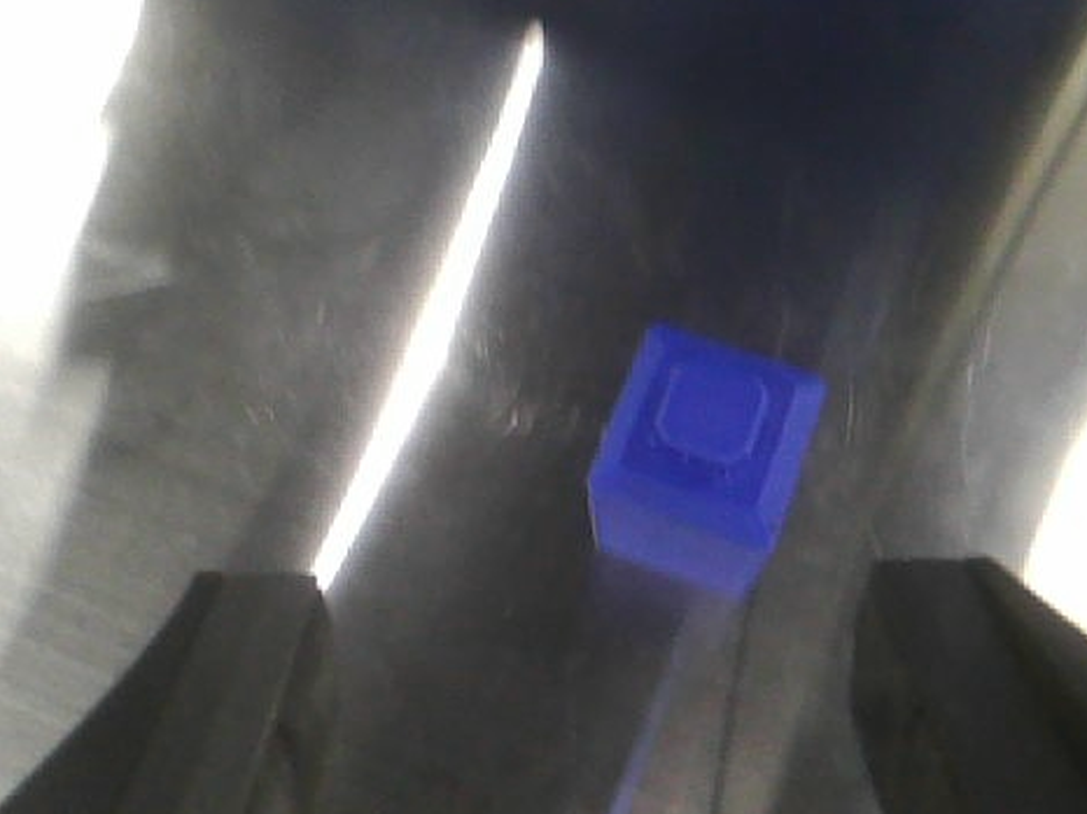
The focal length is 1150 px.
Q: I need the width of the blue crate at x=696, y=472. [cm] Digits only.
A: 4.5
